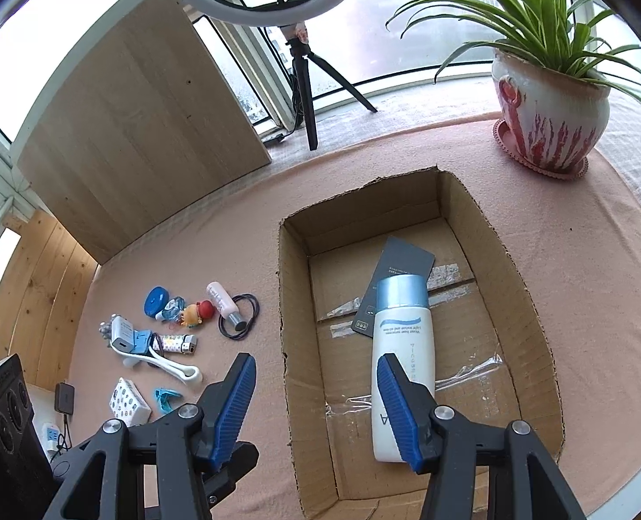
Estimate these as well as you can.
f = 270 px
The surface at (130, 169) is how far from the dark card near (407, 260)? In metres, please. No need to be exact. 0.51 m
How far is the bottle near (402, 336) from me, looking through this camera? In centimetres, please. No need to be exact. 18 cm
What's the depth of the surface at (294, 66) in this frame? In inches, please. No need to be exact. 14 in
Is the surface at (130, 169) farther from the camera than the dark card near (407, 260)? yes
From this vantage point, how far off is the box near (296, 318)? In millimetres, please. 214 mm
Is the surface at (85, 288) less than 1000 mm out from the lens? yes
